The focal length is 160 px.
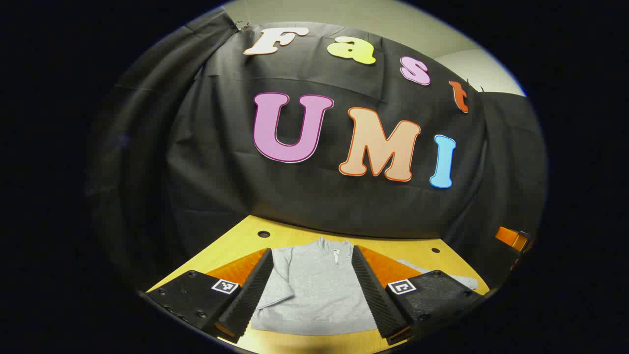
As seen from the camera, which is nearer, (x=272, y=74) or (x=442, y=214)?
(x=272, y=74)

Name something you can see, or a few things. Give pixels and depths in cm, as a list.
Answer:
- grey garment (314,290): 33.4 cm
- black cloth wall (295,196): 65.6 cm
- yellow bench (236,241): 50.0 cm

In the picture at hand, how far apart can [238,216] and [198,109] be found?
2.027 ft

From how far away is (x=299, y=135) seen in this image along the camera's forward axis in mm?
587

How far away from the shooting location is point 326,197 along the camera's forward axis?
0.642 metres

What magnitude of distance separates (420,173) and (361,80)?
52.5cm

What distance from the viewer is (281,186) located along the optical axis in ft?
2.130

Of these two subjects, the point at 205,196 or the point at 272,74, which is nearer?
the point at 272,74

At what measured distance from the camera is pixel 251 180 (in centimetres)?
64.8

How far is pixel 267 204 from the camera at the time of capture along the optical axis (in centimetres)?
68.3

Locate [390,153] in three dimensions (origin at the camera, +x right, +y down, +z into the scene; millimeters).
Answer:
(302, -123, 566)

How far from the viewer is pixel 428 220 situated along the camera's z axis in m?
0.623

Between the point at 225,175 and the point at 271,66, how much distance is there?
0.617 metres

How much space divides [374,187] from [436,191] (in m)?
0.341

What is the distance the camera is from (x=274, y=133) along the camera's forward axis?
1.939 feet

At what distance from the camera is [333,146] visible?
1.927 ft

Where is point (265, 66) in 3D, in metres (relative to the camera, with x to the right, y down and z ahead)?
(-0.228, -0.600, 0.515)

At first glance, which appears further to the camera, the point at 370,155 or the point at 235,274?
the point at 370,155
